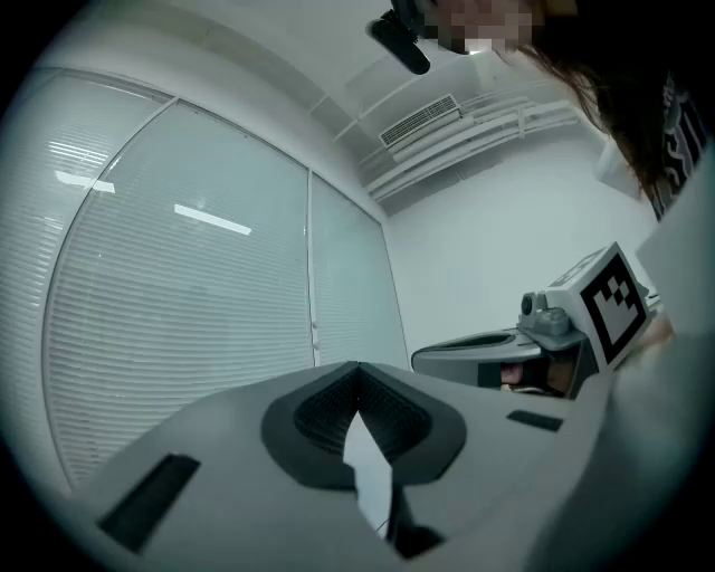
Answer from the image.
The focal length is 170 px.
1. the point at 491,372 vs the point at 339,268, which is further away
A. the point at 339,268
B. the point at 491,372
A.
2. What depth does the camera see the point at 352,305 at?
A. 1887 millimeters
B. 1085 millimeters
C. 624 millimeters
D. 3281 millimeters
B.
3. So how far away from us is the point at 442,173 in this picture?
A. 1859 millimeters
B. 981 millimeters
A.
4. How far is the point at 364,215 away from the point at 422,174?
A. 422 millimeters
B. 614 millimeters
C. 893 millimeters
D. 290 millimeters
C.
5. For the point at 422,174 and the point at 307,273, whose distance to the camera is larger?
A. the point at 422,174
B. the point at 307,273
A.
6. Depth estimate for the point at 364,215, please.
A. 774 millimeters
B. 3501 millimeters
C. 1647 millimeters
C.
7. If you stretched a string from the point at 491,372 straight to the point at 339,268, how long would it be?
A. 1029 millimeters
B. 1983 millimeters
A.
